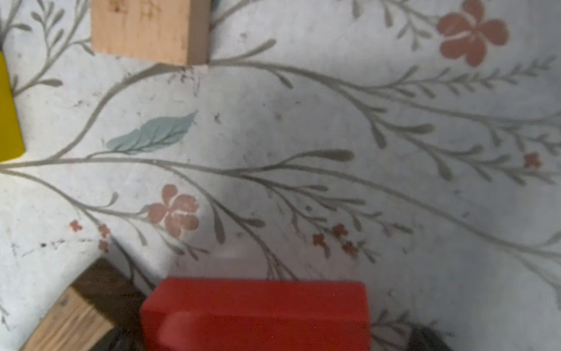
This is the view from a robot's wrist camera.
pixel 435,108 depth (from camera): 0.085 meters
farther one between pixel 187,51 and pixel 63,210: Pixel 63,210
point-to-point distance pixel 63,210–pixel 435,108: 0.111 meters
pixel 378,240 ↔ pixel 187,51 distance: 0.066 meters
pixel 313,33 camera range: 0.084 meters
pixel 323,246 distance to camera: 0.099 meters
depth of pixel 378,240: 0.096 meters
